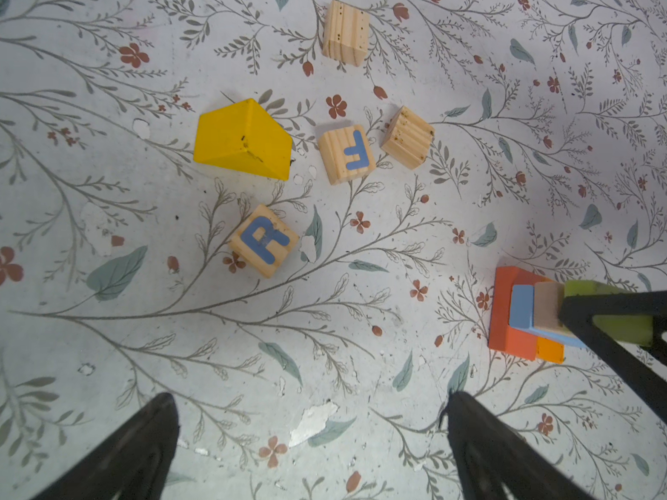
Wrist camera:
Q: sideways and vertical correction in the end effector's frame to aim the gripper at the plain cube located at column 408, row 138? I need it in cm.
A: Shift 6.8 centimetres to the right and 6.0 centimetres up.
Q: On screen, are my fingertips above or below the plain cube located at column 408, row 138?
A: The fingertips appear below the plain cube located at column 408, row 138 in the image.
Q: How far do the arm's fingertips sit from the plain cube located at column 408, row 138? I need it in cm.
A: It's 17.7 centimetres.
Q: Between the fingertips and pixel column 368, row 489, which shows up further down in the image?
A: In the image, pixel column 368, row 489 appears further down.
